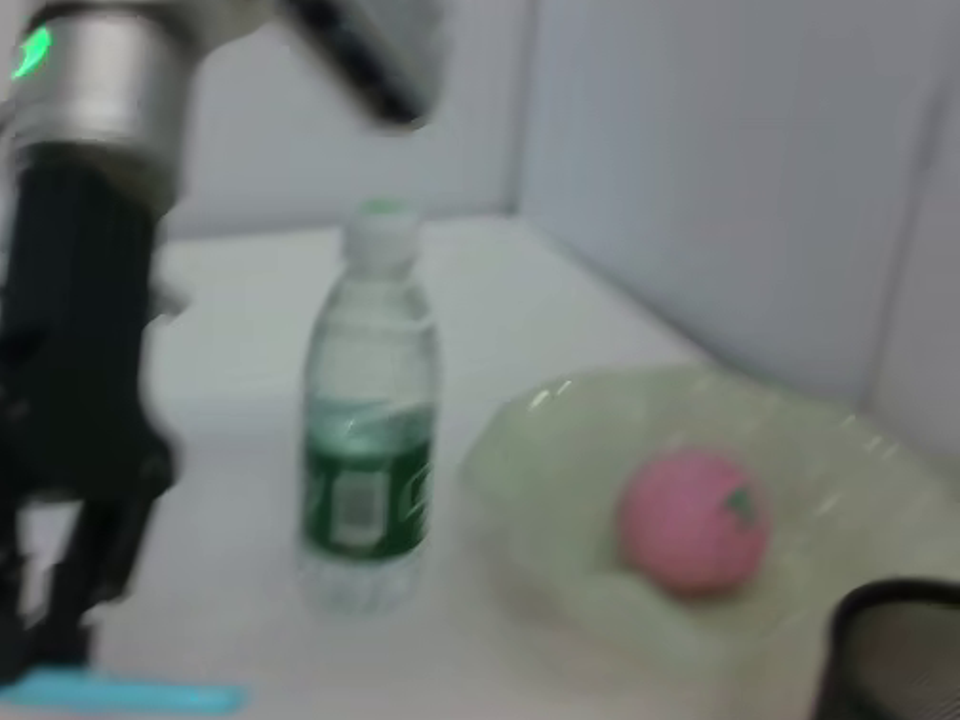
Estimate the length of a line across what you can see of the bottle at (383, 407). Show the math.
True size ~ 5.5 cm
Edge pixels: (305, 404), (435, 410)
Size in the image = sqrt((435 - 305)**2 + (410 - 404)**2) = 130 px
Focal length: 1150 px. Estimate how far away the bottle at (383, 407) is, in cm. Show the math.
Depth = focal length * true size / size in the image = 1150 * 5.5 / 130 = 48.7 cm
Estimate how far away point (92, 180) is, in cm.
39.8
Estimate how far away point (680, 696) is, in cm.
48.1
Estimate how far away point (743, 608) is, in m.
0.527
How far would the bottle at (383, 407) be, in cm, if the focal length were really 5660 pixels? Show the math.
Depth = focal length * true size / size in the image = 5660 * 5.5 / 130 = 239.5 cm
